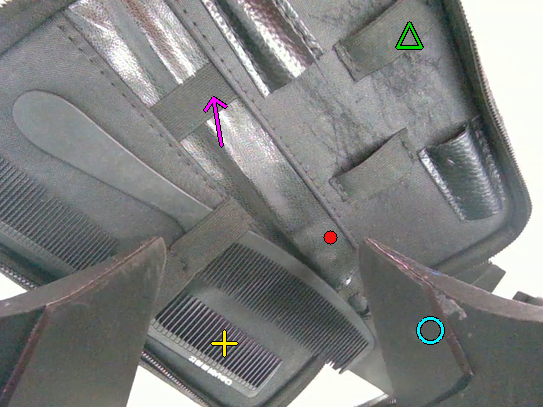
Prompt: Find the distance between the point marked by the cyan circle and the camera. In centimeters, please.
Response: About 8.7 centimetres.

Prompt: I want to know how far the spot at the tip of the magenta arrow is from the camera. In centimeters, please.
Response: About 13.9 centimetres.

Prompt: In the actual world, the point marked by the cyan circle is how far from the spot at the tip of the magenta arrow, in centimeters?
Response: About 11.4 centimetres.

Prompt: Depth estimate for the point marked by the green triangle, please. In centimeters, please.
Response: About 13.4 centimetres.

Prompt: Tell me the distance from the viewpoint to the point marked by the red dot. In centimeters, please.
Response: About 17.6 centimetres.

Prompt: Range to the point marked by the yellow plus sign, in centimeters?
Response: About 17.3 centimetres.

